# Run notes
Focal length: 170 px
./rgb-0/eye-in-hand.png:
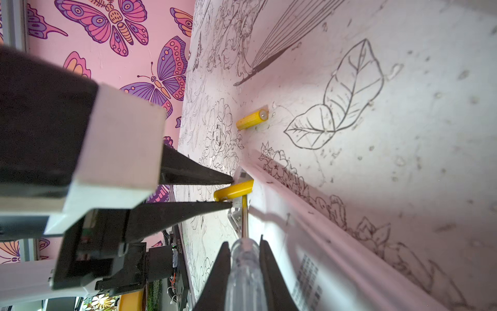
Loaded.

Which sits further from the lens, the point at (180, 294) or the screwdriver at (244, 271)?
point at (180, 294)

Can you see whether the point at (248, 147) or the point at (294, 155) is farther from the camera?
point at (248, 147)

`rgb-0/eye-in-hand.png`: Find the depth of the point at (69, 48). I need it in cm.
46.7

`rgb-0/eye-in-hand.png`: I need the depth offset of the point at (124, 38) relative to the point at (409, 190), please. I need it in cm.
44.4

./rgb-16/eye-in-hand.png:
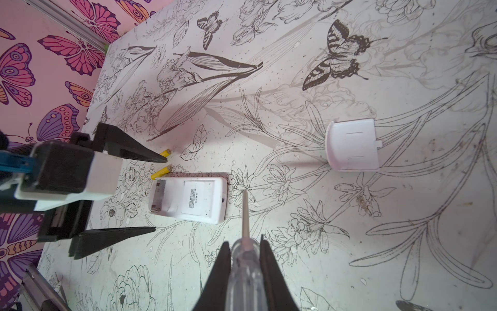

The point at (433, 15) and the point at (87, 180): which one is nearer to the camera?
point at (87, 180)

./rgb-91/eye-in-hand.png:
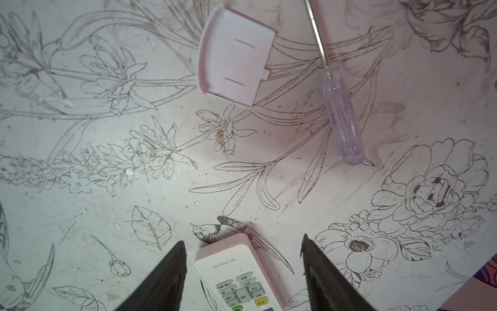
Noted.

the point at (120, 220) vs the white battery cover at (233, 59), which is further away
point at (120, 220)

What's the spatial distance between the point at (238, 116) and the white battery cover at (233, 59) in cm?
3.6

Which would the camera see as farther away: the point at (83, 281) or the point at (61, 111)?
point at (83, 281)

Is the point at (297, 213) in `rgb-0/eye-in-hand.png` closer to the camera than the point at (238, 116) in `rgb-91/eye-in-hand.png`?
Yes.

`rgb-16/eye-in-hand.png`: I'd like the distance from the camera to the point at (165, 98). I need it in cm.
37.0

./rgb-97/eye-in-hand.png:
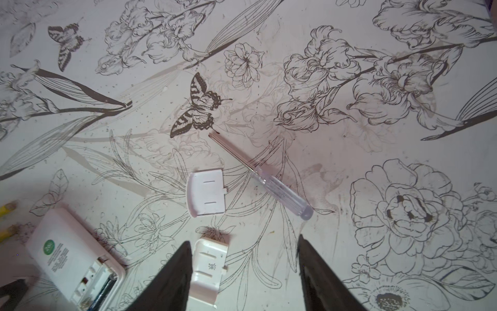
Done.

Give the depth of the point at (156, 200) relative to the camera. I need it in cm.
21.8

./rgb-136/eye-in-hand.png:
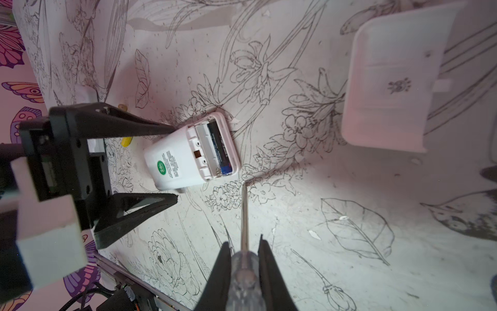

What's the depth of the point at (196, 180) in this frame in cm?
16.7

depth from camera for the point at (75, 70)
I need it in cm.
32.4

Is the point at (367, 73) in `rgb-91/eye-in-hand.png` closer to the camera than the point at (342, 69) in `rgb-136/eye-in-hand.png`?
No.

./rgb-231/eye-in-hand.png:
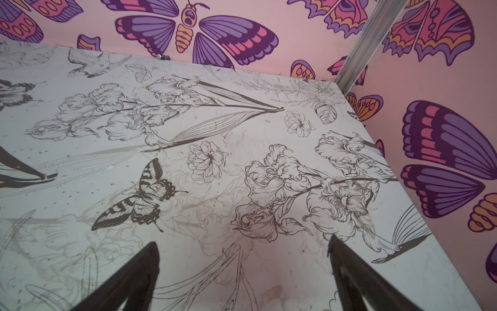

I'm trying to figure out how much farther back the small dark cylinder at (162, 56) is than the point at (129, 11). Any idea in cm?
6.2

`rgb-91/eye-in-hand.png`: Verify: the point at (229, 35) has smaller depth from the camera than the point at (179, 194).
Yes.

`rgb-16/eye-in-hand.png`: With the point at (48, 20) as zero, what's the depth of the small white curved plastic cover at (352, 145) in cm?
-39.3

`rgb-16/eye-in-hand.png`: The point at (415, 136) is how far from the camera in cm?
15.4

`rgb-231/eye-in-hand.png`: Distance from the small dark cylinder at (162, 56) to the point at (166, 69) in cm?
7.9

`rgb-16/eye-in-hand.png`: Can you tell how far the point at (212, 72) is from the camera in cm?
31.4

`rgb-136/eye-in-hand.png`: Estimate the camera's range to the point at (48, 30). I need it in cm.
36.0

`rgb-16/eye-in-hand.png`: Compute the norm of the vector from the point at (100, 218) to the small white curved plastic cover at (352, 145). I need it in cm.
49.2

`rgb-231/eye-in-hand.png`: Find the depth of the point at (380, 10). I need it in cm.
35.8

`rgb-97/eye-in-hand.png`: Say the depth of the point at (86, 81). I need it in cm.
26.8

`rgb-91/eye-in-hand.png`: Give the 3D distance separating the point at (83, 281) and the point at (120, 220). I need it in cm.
8.6

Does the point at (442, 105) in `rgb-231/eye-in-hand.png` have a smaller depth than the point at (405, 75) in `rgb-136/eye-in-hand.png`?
No.

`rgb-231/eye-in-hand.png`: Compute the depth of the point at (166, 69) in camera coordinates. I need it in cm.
35.5

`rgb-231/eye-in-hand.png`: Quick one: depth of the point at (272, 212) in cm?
21.0

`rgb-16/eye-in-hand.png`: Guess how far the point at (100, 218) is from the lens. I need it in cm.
38.3

